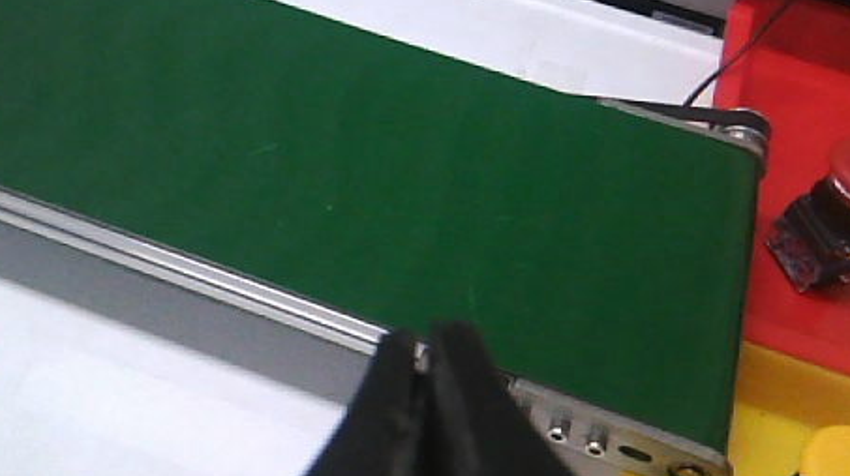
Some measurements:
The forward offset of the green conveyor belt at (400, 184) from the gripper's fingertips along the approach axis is 10.0 inches.
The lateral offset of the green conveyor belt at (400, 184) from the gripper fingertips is 0.5 inches left.
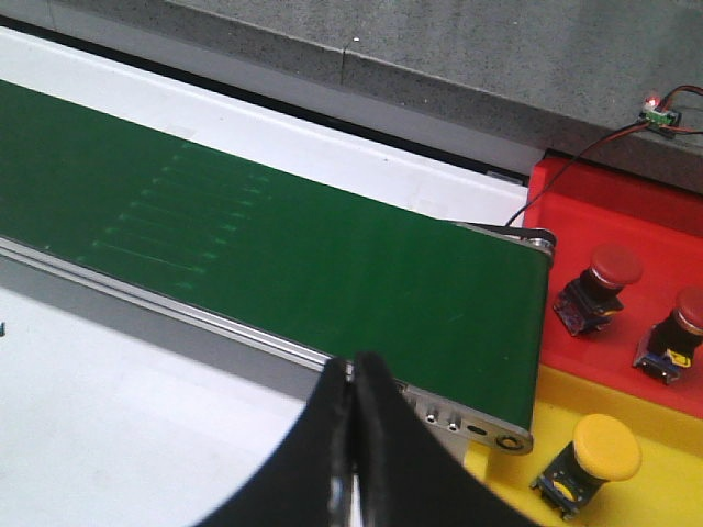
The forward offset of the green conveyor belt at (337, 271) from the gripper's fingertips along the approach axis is 10.0 inches.
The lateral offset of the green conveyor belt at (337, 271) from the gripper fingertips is 0.5 inches left.
